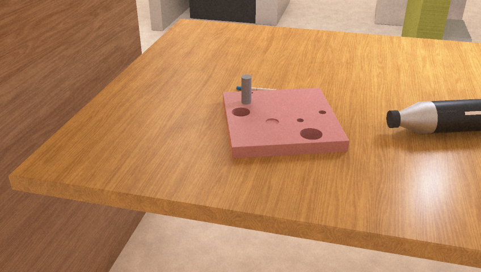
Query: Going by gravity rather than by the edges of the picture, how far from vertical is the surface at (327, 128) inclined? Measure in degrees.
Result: 90°.
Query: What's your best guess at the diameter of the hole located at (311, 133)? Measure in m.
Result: 0.04 metres.
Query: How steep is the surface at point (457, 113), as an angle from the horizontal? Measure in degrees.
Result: 49°.
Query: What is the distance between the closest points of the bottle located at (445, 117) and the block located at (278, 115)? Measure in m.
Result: 0.08 metres.
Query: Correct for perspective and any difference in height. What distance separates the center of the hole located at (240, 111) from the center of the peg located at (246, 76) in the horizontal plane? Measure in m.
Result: 0.04 metres.
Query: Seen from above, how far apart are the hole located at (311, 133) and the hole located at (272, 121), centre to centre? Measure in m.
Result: 0.07 metres.
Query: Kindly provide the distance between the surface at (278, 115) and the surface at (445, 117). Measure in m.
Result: 0.28 metres.
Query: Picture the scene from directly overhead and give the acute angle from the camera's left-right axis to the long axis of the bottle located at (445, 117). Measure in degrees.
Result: 6°.
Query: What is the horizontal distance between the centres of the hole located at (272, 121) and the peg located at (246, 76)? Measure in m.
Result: 0.08 metres.
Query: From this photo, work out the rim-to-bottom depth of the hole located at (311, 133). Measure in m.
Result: 0.02 metres.
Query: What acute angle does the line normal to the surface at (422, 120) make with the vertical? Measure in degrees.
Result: 72°.
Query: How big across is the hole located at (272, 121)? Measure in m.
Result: 0.02 metres.
